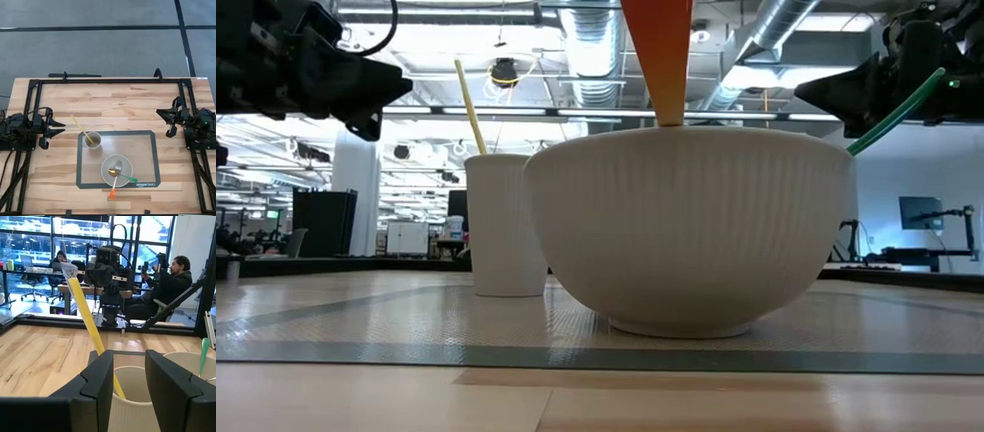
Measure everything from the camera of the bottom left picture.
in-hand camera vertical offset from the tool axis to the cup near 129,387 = 13.1cm down
